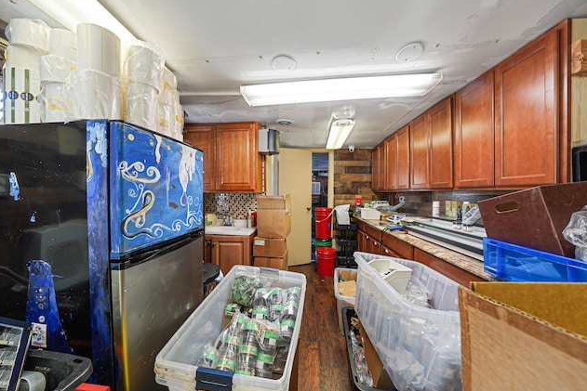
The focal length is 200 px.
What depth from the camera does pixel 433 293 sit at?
110cm

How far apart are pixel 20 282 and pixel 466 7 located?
7.82 ft

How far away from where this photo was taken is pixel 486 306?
38 cm

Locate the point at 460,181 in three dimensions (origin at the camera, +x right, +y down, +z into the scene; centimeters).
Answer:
(158, -13, 185)

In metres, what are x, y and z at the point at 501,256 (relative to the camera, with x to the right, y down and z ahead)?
(1.01, 0.30, 0.95)

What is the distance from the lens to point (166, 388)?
968 millimetres

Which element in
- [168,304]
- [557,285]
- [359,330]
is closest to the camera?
[557,285]

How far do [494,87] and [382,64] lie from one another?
880 millimetres

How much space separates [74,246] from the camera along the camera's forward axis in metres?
0.74

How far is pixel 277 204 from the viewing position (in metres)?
2.65

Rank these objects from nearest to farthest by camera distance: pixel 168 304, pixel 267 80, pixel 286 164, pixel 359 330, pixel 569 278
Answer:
pixel 569 278 < pixel 168 304 < pixel 359 330 < pixel 267 80 < pixel 286 164

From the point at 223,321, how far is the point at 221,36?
1693 millimetres

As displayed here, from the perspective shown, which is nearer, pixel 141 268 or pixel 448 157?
pixel 141 268

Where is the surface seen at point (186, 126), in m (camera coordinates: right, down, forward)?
(-1.51, -0.97, 2.78)

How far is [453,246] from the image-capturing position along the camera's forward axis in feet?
5.08

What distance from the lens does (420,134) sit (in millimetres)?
2478

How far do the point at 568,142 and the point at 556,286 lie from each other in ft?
4.29

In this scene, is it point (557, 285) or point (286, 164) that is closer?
point (557, 285)

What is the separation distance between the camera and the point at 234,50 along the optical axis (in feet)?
4.46

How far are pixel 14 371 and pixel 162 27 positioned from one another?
1.59 metres

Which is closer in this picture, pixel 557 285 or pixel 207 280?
pixel 557 285

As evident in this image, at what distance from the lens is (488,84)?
5.06ft

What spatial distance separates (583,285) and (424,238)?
163cm
